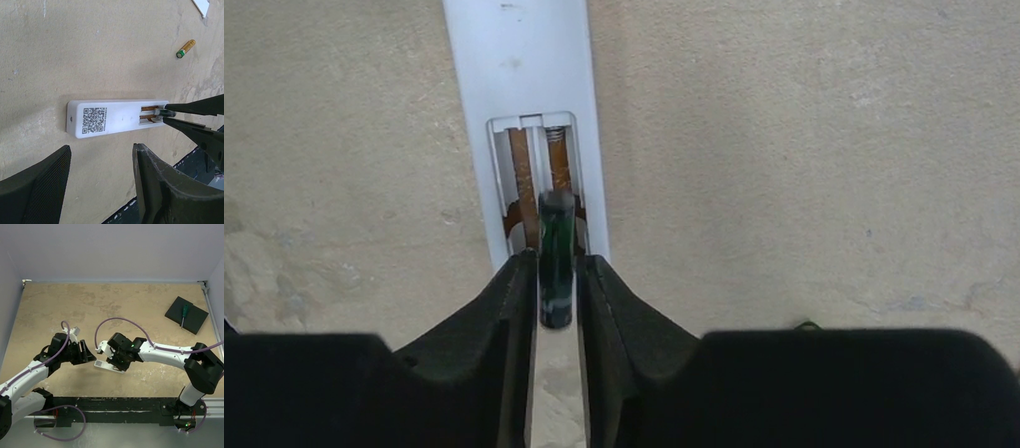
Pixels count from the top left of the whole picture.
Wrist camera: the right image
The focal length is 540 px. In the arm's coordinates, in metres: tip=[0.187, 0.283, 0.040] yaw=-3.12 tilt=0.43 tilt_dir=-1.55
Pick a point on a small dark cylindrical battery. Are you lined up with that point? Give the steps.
Small dark cylindrical battery: pixel (556, 249)
Going straight down, the gripper lands at: (557, 251)
Error right in the picture: about -0.001 m
Error up in the picture: about 0.005 m
Picture right, in the arm's axes = (cos(yaw), sin(yaw)) = (cos(-3.12), sin(-3.12)) = (-1.000, -0.022)
Picture up, in the arm's axes = (-sin(yaw), cos(yaw)) = (0.022, -1.000)
Move = error right * picture right + error up * picture up = -0.001 * (-1.000, -0.022) + 0.005 * (0.022, -1.000) = (0.001, -0.005) m
Target = tip + move = (0.187, 0.283) + (0.001, -0.005) = (0.188, 0.278) m
Length of the move = sqrt(0.001^2 + (-0.005)^2) = 0.005 m
Lined up (within 0.02 m)? 0.005 < 0.02, so yes
